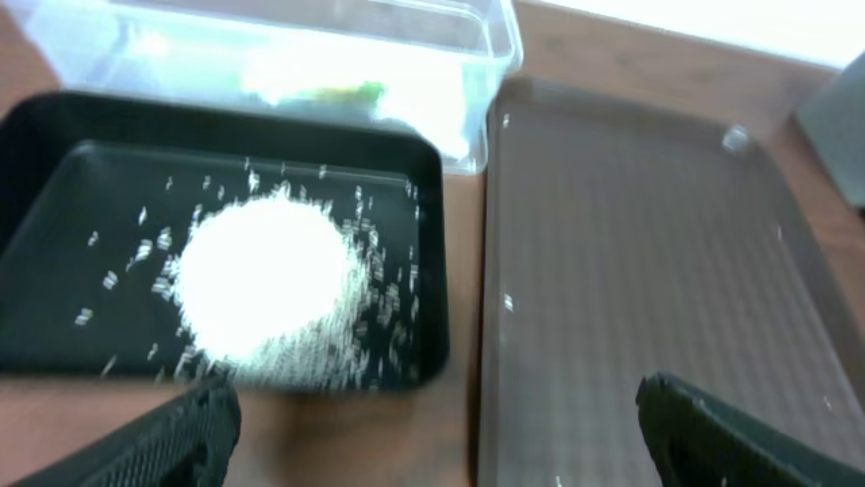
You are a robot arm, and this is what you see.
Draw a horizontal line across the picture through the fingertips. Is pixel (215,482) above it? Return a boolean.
False.
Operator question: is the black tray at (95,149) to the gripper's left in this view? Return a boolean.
True
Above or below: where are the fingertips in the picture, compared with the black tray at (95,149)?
Below.
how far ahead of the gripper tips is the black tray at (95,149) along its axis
Roughly 23.6 centimeters.
